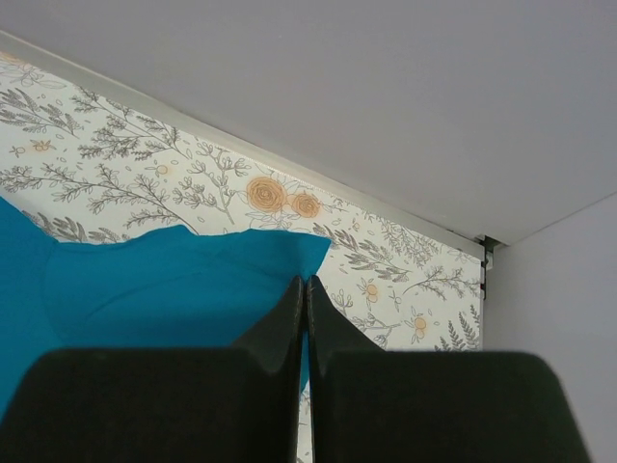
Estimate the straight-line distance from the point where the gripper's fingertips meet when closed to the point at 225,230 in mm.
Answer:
202

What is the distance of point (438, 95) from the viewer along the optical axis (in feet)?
1.013

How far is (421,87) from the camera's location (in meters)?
0.306

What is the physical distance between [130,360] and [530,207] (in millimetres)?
439

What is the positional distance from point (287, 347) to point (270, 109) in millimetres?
320

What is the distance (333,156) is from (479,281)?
21.1cm

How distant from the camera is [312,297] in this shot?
0.117 m

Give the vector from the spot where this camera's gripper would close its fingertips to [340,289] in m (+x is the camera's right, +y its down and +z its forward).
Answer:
(0.031, 0.031, 0.202)

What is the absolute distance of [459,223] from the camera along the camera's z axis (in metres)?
0.444

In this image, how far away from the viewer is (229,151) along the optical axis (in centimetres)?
37.5

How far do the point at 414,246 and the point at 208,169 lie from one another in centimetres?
22.4

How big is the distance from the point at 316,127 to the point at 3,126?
10.46 inches

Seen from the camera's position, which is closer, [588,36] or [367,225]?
[588,36]

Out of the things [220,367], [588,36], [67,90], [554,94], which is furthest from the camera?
[67,90]

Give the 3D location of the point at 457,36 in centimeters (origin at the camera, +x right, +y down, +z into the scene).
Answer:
(10.5, -14.1, 26.5)

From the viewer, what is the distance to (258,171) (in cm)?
37.5

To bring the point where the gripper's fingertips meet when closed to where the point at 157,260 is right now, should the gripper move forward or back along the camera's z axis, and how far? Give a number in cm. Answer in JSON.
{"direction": "forward", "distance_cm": 12.8}

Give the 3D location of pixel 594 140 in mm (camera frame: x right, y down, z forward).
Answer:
(235, -79, 308)

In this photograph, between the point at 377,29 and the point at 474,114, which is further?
the point at 474,114

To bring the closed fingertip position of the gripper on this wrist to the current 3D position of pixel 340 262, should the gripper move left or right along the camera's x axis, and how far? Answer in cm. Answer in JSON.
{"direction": "right", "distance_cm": 3.2}

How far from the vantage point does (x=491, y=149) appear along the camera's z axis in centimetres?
34.2

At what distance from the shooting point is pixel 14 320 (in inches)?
9.58

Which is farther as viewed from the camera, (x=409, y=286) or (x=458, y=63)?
(x=409, y=286)

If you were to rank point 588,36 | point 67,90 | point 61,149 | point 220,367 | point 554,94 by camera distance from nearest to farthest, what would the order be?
point 220,367
point 588,36
point 554,94
point 61,149
point 67,90

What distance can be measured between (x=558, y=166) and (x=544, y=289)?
12.6cm

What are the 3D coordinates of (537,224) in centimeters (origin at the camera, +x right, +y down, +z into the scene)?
(25.1, -1.3, 41.2)

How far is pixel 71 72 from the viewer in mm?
351
